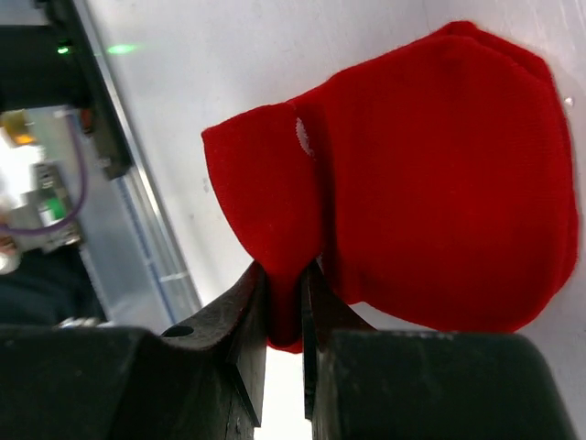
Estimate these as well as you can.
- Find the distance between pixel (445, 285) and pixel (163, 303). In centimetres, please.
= 32.6
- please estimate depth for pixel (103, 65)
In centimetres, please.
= 28.4
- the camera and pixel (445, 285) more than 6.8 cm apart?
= yes
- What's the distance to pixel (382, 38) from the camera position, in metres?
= 0.100
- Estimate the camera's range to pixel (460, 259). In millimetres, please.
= 96
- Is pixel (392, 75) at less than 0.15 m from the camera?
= yes
